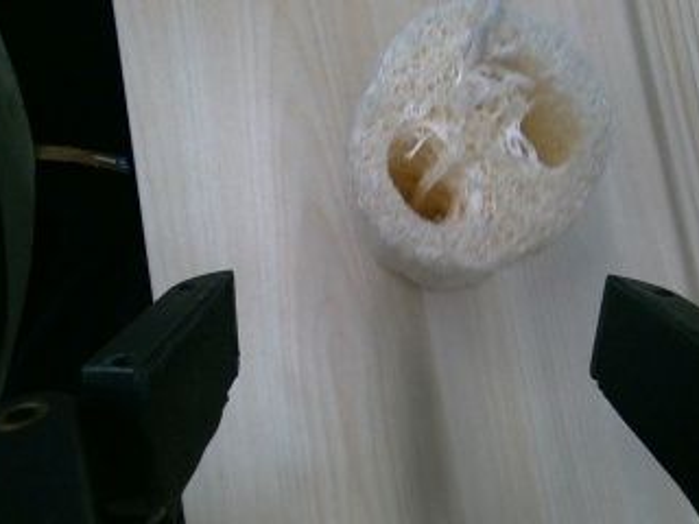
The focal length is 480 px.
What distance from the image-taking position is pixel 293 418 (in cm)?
18.5

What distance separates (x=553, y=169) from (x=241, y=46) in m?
0.151

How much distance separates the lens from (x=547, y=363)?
0.583 feet

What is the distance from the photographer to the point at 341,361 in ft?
0.607

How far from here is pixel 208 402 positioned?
8.4 centimetres

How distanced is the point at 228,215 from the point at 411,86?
114 millimetres

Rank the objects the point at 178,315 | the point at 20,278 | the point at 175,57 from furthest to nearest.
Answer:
1. the point at 20,278
2. the point at 175,57
3. the point at 178,315

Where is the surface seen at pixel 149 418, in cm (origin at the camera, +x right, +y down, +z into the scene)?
(-2.7, 2.1, 6.5)

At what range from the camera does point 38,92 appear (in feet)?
1.025

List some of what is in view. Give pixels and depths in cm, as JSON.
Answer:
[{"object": "loofah", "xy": [479, 140], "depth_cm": 10.0}]

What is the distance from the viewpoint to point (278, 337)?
18.8cm

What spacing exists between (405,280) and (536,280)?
51mm

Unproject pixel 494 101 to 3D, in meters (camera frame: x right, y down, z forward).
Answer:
(0.031, -0.034, 0.100)

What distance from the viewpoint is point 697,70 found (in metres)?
0.180

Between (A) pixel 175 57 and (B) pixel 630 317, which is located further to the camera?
(A) pixel 175 57

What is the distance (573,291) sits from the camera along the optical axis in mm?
179

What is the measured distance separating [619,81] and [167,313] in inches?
7.45

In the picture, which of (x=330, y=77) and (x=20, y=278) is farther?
(x=20, y=278)
